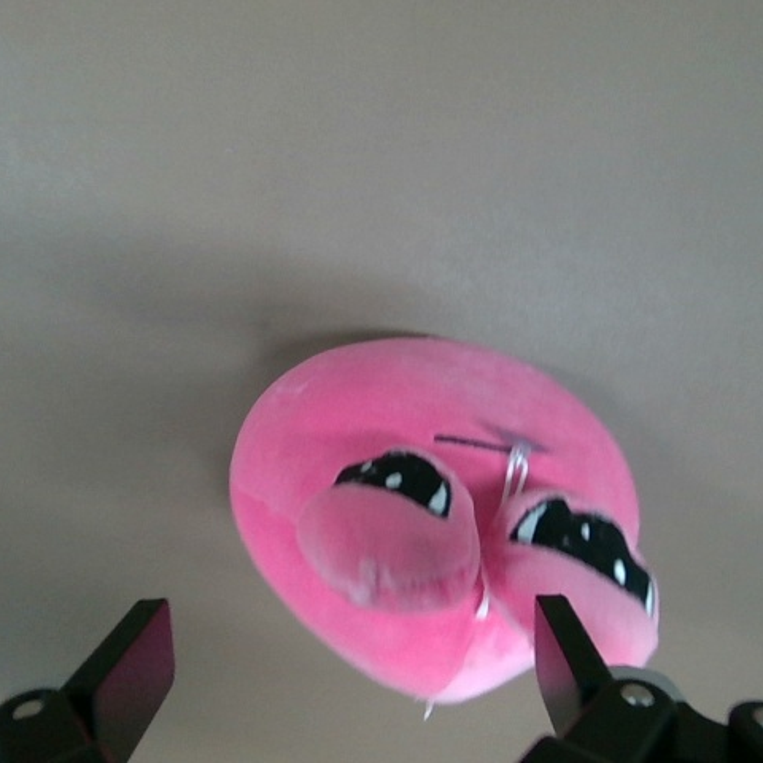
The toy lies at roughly 18 cm from the camera.
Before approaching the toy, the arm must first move 2 cm to the right and 3 cm up.
